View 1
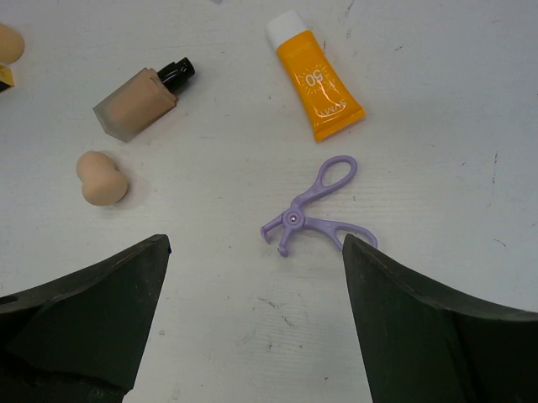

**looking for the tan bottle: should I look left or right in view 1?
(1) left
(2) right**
1

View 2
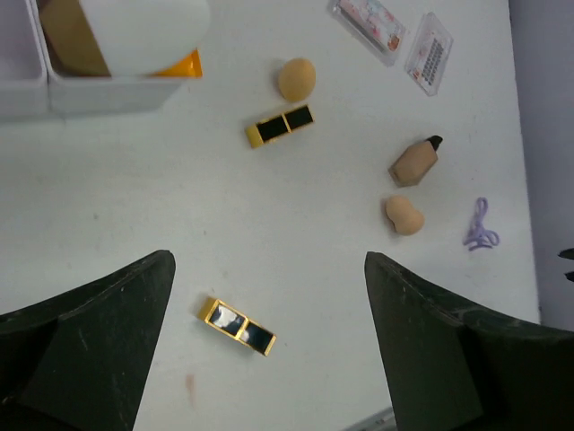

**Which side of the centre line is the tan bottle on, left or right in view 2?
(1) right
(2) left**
1

